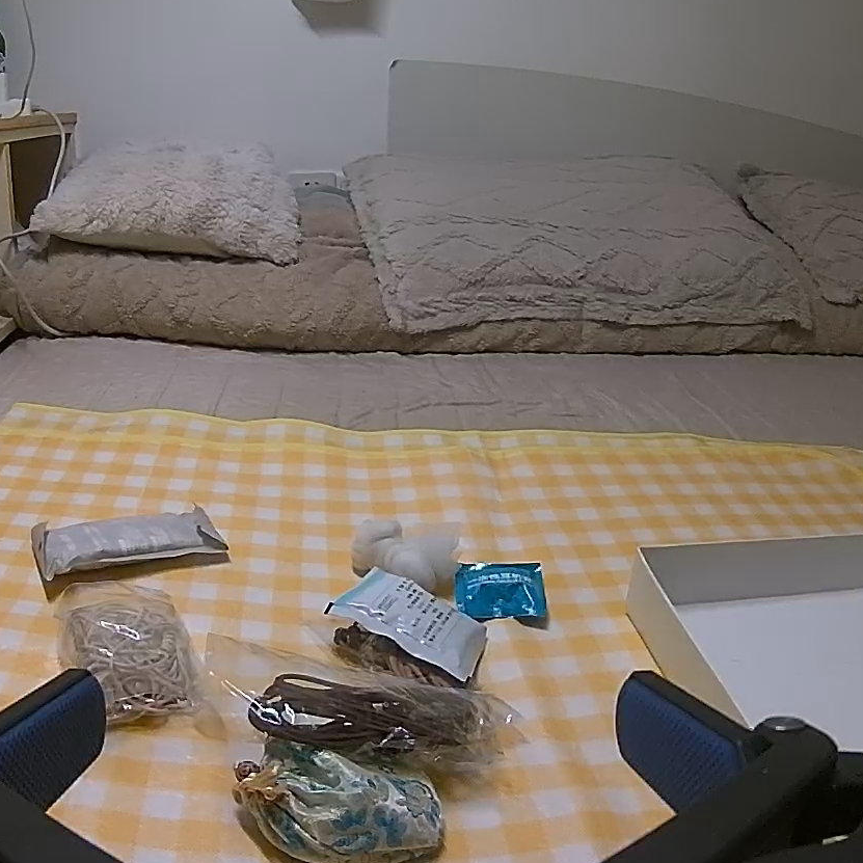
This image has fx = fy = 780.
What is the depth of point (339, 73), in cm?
123.4
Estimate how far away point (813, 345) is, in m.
1.106
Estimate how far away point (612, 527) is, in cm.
64.4
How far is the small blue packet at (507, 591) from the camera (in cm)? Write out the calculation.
True size ≈ 6.4 cm
Edges: (455, 591), (544, 591)
Size in pixels = 544 − 455 = 89 px
Distance = focal length × true size / size in pixels = 780 × 6.4 / 89 = 56.1 cm
